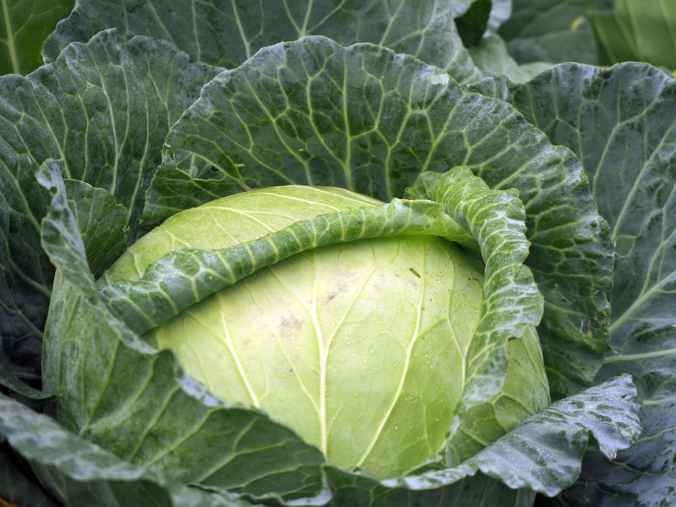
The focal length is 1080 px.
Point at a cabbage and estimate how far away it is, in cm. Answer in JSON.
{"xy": [340, 330], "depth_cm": 44.6}
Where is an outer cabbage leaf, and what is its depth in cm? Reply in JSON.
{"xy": [387, 155], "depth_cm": 53.3}
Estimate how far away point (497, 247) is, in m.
0.455
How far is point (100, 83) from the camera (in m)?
0.511
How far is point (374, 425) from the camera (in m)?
0.436
